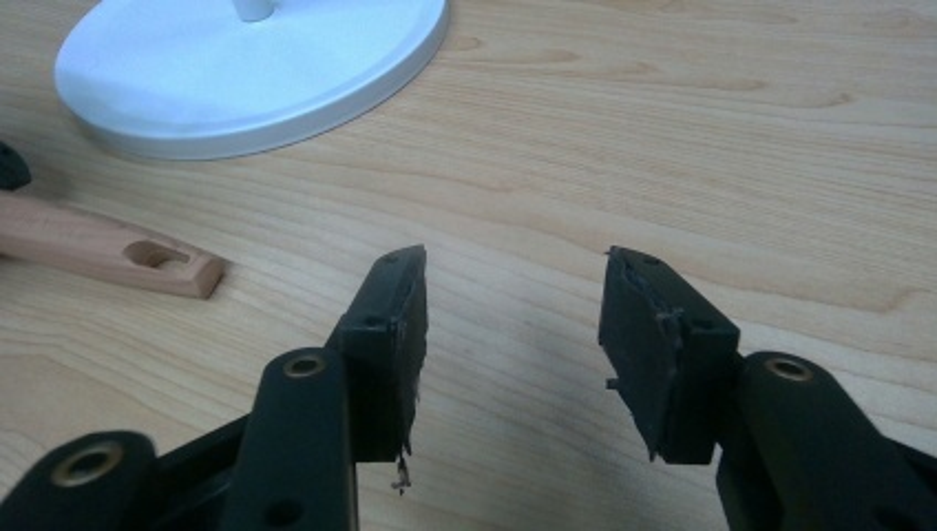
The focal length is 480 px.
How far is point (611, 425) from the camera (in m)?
0.135
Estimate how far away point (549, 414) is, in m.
0.138
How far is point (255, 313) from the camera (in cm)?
16.5
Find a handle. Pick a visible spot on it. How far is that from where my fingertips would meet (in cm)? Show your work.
Where the fingertips would meet: at (505, 293), depth ≈ 11.2 cm
Handle: at (104, 253), depth ≈ 16.3 cm
Ahead = object depth - fingertip depth = 16.3 - 11.2 = 5.1 cm
Right of the fingertips ≈ -13.3 cm
Down from the fingertips ≈ -1.1 cm
Total distance = √(ahead² + right² + down²) = √(5.1² + (-13.3)² + (-1.1)²) = 14.3 cm
